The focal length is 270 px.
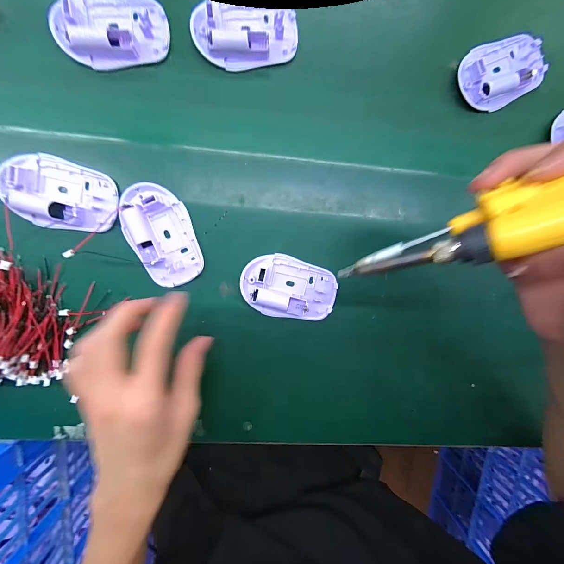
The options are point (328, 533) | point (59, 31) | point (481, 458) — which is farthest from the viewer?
point (481, 458)

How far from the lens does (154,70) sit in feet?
0.868

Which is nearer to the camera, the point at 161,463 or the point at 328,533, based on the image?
the point at 161,463

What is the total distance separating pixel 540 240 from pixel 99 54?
1.182 ft

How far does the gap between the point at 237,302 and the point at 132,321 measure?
10.7cm

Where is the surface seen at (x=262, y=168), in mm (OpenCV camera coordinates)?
(-19, -112, 271)

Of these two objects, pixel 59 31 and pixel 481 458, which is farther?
pixel 481 458

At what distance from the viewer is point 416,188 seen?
0.911 ft

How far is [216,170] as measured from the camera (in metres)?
0.270

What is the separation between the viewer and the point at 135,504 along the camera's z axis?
0.198 m

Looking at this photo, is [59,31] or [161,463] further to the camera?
[59,31]

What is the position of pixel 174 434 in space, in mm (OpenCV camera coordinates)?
(-84, 120, 211)

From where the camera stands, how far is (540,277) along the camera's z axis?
17.1 cm

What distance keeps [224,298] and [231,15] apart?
0.267 meters

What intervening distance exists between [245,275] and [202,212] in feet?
0.242

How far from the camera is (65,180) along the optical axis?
25.5cm

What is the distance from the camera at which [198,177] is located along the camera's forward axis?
0.878 feet

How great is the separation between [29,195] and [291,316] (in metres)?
0.264

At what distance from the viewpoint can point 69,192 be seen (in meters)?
0.256

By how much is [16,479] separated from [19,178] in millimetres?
315

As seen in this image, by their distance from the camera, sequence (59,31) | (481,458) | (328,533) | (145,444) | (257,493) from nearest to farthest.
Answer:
(145,444), (59,31), (328,533), (257,493), (481,458)

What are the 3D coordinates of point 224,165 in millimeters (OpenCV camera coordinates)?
(-56, -114, 271)

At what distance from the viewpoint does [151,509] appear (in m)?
0.206
